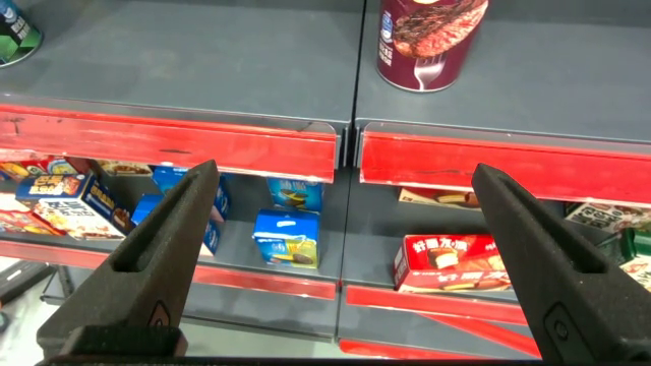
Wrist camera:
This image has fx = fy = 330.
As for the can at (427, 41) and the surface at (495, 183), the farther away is the can at (427, 41).
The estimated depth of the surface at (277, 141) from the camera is 26.2 centimetres.
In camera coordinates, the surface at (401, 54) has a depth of 24.9 centimetres.
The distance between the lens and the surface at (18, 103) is 26.9 centimetres.
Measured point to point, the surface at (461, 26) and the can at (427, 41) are 2.4 centimetres apart.
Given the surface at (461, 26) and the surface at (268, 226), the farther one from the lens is the surface at (268, 226).
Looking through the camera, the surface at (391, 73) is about 26.9 centimetres away.
